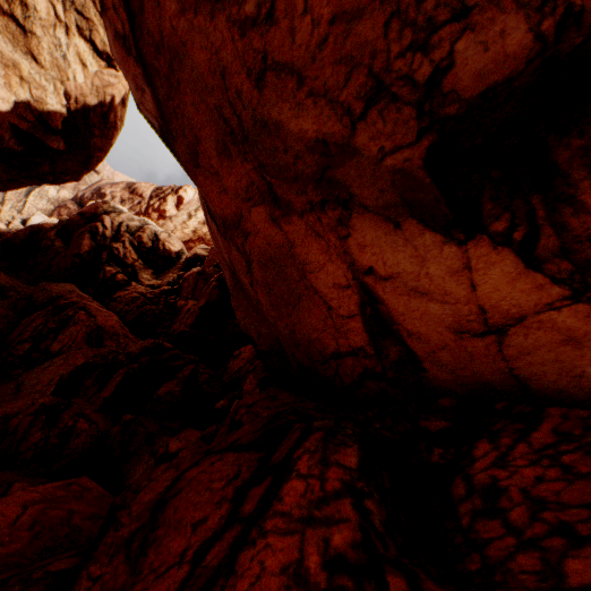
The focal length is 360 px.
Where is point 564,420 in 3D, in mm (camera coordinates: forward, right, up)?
(4750, 3402, -1600)

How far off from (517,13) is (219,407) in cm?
1416

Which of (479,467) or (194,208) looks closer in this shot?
(479,467)

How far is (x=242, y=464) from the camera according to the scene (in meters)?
5.88

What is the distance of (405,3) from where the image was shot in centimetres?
437

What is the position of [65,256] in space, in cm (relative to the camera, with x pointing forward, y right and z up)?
(3181, -2092, 351)

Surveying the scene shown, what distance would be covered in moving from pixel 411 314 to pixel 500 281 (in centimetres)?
168

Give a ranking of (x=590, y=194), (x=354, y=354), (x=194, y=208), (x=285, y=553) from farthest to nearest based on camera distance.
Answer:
1. (x=194, y=208)
2. (x=354, y=354)
3. (x=590, y=194)
4. (x=285, y=553)

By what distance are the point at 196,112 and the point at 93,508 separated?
10.2 metres

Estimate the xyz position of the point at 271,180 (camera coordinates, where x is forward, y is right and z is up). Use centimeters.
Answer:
(726, -50, 226)

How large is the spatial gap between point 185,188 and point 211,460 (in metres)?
39.5

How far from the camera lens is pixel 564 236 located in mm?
4853

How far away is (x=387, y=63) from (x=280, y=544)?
5808mm

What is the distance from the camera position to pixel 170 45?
6.31 metres

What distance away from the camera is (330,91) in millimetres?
5268

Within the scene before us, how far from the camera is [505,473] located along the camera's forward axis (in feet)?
14.2

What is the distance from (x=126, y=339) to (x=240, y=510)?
2048cm

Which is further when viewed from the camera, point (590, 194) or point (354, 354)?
point (354, 354)

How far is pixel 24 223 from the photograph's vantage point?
39.1 meters

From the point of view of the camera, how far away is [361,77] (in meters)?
4.99

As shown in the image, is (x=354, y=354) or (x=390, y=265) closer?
(x=390, y=265)

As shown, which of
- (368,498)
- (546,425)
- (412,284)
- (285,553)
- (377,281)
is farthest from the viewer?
(377,281)

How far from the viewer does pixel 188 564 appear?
4396 mm
